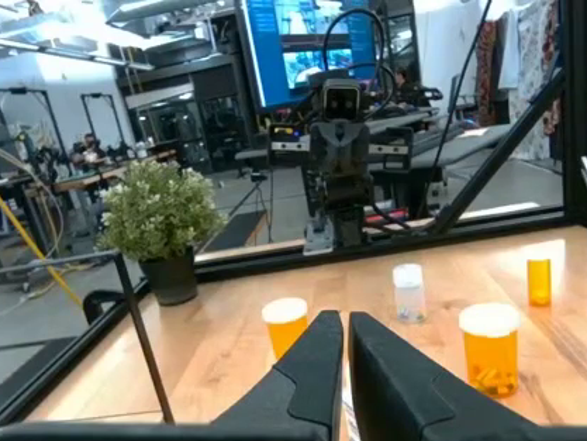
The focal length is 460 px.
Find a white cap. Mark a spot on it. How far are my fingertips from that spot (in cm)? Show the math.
Where the fingertips would meet: pixel (341, 338), depth ≈ 11.0 cm
White cap: pixel (490, 319), depth ≈ 36.1 cm
Ahead = object depth − fingertip depth = 36.1 − 11.0 = 25.1 cm
Right of the fingertips ≈ 14.2 cm
Down from the fingertips ≈ 2.9 cm
Straight-line distance = √(ahead² + right² + down²) = √(25.1² + 14.2² + 2.9²) = 29.0 cm
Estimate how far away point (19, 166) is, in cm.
407.9
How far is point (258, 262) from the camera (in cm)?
77.9
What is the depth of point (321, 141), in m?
0.56
